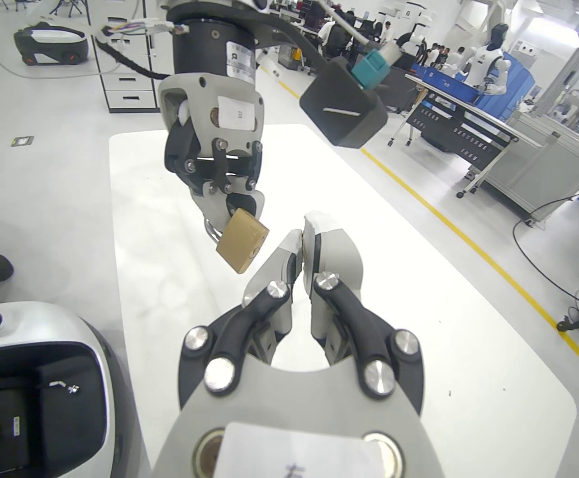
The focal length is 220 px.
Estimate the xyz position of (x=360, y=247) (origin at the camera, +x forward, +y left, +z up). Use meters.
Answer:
(0.451, -0.142, -0.036)

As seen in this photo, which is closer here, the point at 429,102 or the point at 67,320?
the point at 67,320

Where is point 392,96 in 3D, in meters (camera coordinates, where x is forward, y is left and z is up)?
(3.618, -1.725, 2.309)

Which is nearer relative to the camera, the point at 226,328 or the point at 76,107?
the point at 226,328

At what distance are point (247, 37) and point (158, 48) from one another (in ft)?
7.71

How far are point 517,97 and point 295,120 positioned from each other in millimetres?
3310

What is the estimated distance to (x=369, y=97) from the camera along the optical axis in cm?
10.4

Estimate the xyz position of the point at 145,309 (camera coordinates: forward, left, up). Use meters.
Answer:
(0.292, 0.206, -0.111)

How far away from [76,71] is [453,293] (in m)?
3.91

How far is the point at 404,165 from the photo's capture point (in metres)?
2.46

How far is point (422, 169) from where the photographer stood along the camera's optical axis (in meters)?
2.50

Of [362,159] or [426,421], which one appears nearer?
[426,421]

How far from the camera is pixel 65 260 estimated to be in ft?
3.11

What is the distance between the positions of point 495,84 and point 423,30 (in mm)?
1788

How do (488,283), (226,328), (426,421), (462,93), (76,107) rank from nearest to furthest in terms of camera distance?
(226,328) → (426,421) → (488,283) → (76,107) → (462,93)

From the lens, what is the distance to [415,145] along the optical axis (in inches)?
118.46

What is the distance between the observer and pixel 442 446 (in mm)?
251

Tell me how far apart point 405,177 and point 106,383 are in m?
2.62

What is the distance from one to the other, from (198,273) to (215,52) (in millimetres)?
296

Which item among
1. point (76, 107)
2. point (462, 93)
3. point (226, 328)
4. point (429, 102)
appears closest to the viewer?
point (226, 328)

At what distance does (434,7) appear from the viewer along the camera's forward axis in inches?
147.89

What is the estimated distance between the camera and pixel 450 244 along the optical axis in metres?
1.68

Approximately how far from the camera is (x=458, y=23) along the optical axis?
12.825 ft
